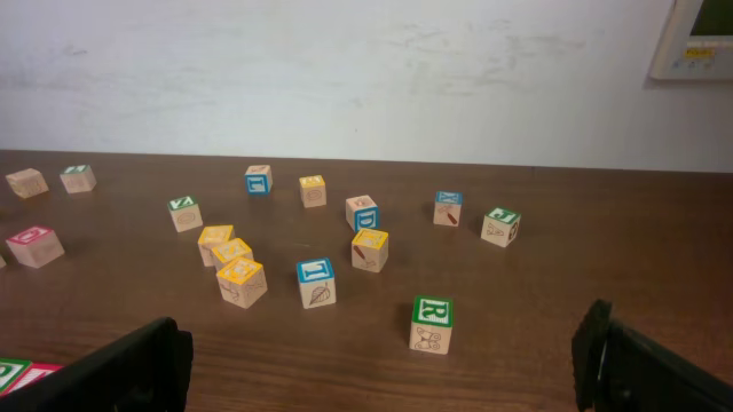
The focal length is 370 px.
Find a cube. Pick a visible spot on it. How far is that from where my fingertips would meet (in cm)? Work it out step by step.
Where the fingertips would meet: pixel (362, 341), depth ≈ 9.5 cm
Cube: pixel (431, 331), depth ≈ 28.1 cm
Ahead = object depth - fingertip depth = 28.1 - 9.5 = 18.6 cm
Right of the fingertips ≈ 5.2 cm
Down from the fingertips ≈ 6.1 cm
Distance = sqrt(ahead^2 + right^2 + down^2) = sqrt(18.6^2 + 5.2^2 + 6.1^2) = 20.3 cm
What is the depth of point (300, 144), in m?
0.634
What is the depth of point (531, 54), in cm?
52.7
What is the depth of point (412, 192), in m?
0.532
